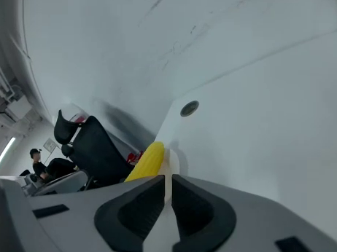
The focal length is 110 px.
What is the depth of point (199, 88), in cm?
40.4
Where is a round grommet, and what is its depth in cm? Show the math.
Position in the image: (189, 109)
Edge pixels: (182, 116), (197, 101)
Apparent span = √((197 - 182)² + (116 - 101)²) = 21 px
Real span ≈ 7.2 cm
Depth = focal length × real span / apparent span = 110 × 7.2 / 21 = 37.7 cm
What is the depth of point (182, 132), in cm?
29.6
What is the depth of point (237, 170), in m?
0.138
